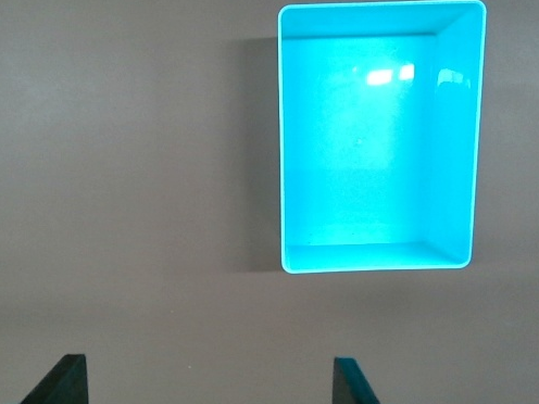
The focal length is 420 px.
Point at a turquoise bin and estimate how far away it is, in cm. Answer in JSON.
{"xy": [380, 77], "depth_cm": 59.0}
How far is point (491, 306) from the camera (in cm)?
64.6
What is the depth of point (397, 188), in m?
0.617
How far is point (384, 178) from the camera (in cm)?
61.4
